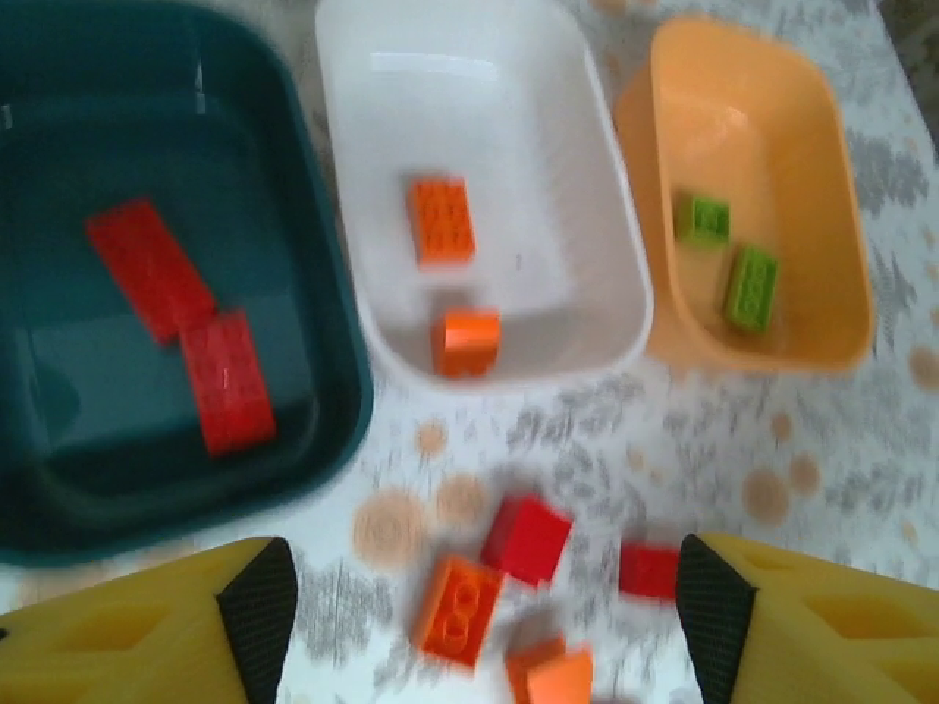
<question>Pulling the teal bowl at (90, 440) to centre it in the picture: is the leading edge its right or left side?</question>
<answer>Right.</answer>
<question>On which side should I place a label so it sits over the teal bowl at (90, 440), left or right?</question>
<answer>Left.</answer>
